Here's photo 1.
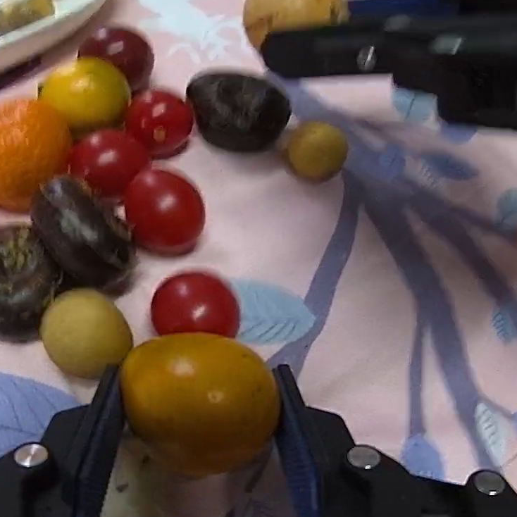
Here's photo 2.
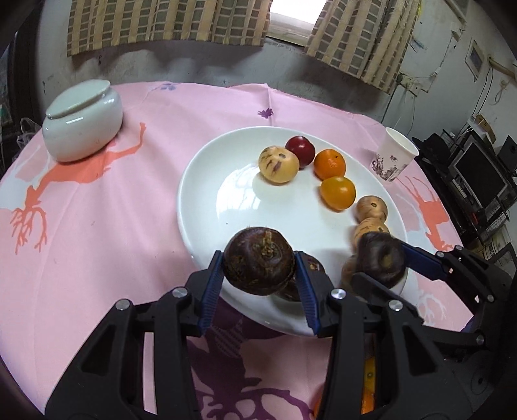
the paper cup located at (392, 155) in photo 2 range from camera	26 centimetres.
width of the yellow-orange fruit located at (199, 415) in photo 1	4 centimetres.
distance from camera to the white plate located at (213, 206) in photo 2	18 centimetres.
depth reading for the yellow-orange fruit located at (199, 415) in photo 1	9 centimetres.
